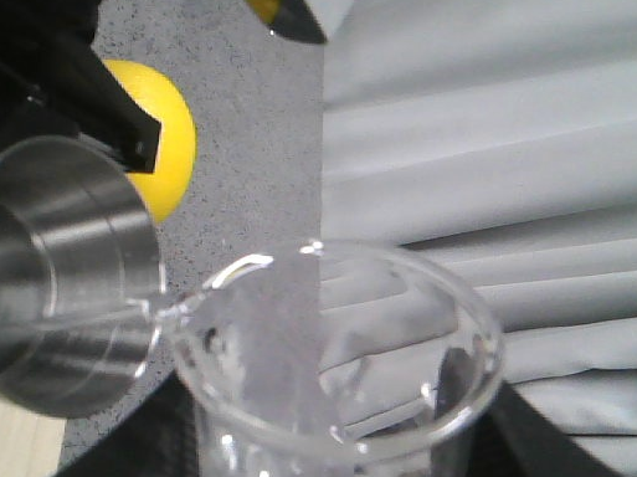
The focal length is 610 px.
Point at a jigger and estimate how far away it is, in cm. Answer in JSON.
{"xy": [56, 272], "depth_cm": 12.6}
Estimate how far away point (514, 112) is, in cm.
67.3
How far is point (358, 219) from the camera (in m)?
0.664
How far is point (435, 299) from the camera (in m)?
0.110
